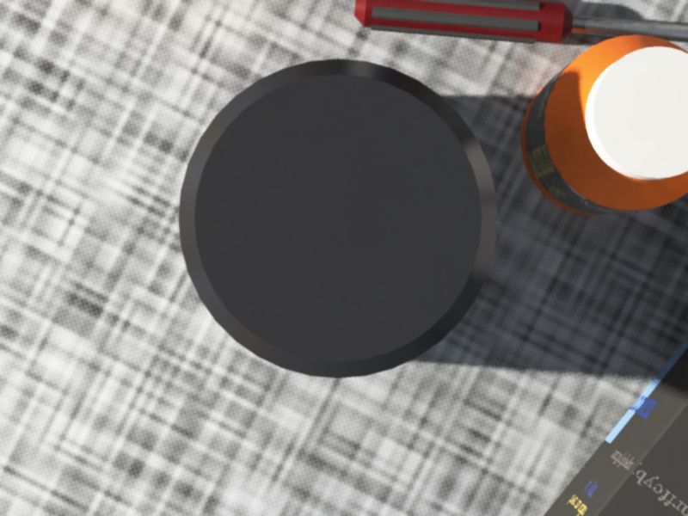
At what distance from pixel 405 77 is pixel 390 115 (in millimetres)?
10

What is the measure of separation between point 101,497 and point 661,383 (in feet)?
0.530

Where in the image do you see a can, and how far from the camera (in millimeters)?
(338, 218), 452 millimeters

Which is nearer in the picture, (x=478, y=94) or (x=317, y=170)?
(x=317, y=170)

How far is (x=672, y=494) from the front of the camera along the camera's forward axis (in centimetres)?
50.0

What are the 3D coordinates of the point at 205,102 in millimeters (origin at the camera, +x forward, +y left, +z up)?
(562, 39, 44)

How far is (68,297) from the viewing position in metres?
0.562

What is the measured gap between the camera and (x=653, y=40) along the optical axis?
0.480 meters

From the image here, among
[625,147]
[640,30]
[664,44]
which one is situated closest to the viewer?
[625,147]

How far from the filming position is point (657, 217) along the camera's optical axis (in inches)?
22.12

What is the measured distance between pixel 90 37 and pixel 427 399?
14.1 cm

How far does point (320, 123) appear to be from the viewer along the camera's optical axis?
1.482ft

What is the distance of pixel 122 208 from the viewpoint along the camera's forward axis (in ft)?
1.843

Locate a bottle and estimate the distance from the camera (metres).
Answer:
(611, 128), 0.450 metres

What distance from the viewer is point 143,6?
1.843ft

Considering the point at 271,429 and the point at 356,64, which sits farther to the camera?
the point at 271,429

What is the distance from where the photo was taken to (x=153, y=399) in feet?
1.844

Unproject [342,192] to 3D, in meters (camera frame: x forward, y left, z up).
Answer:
(0.452, 0.000, 0.015)

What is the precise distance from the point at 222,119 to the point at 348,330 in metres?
0.057
